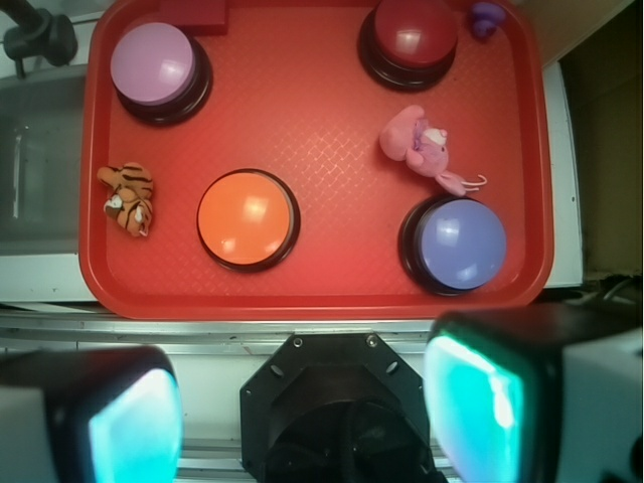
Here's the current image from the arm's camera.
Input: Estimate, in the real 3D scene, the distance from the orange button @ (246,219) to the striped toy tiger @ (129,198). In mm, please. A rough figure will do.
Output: ~91 mm
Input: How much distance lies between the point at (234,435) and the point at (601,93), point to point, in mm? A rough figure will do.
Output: ~439 mm
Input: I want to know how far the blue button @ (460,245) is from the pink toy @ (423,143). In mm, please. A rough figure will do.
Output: ~84 mm
